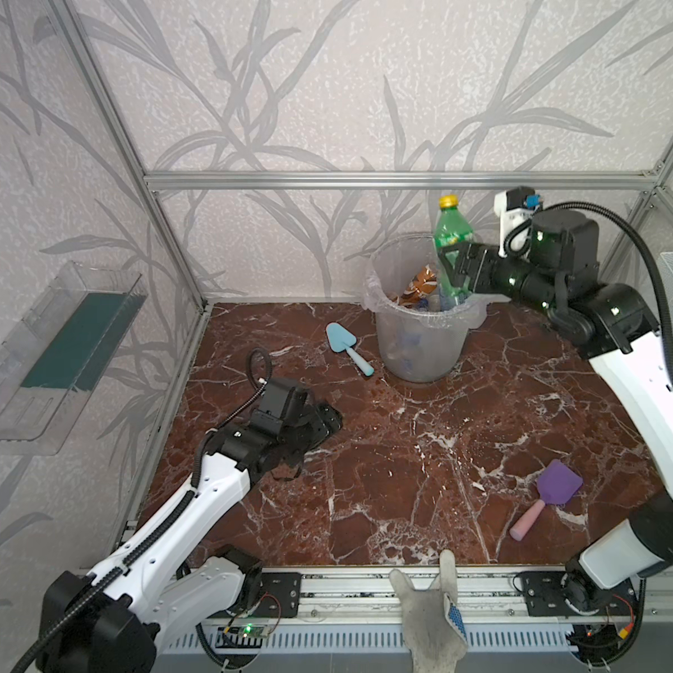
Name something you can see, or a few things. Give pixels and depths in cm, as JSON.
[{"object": "aluminium front rail", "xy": [333, 591], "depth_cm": 76.8}]
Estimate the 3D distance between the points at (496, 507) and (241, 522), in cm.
52.6
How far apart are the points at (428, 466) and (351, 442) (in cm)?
18.2
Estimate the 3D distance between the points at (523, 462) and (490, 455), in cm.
7.5
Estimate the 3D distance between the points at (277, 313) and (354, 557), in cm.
70.0
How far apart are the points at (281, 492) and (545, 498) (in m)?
0.557
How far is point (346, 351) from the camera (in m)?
1.113
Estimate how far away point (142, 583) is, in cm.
41.0
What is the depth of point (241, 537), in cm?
82.2
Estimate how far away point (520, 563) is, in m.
0.794
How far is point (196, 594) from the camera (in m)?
0.546
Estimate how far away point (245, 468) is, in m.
0.529
